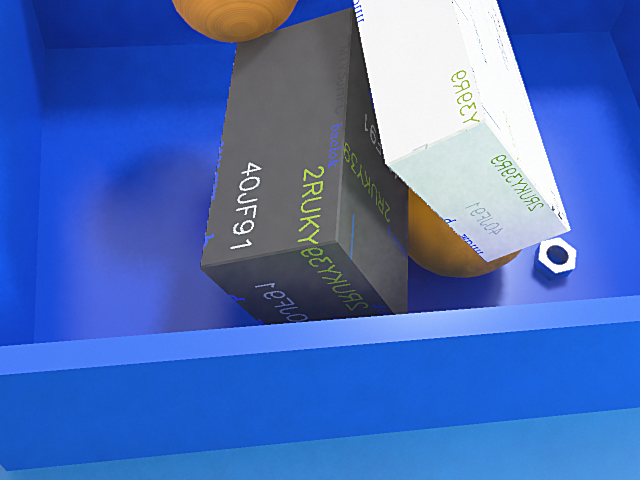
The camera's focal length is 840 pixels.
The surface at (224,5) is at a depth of 14 in.
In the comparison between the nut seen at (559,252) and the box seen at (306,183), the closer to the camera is the box.
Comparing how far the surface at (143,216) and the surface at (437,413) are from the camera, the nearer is the surface at (437,413).
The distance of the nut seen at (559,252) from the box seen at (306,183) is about 7 in.
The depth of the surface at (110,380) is 12 in.
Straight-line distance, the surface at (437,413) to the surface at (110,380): 6 in.
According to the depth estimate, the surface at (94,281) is 17 in from the camera.
